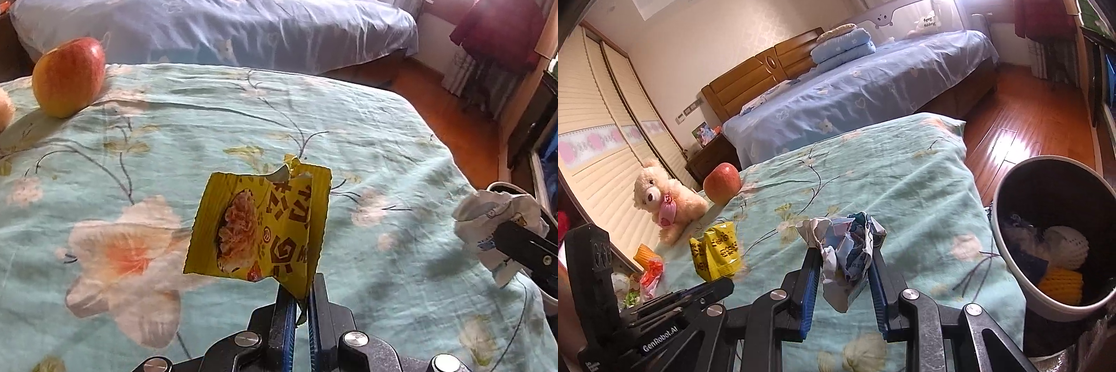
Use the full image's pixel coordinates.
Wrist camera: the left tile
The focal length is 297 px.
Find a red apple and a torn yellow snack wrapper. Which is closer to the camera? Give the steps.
Red apple: at (68, 78), depth ~ 20.3 cm
Torn yellow snack wrapper: at (259, 228), depth ~ 10.2 cm
Comparison: 10.2 < 20.3
Closer to the camera: torn yellow snack wrapper
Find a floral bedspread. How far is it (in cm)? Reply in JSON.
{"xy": [121, 190], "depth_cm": 19.2}
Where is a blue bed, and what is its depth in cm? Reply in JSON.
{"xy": [217, 17], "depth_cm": 46.8}
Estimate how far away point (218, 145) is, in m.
0.245
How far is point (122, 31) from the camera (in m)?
0.363
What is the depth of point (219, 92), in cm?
30.4
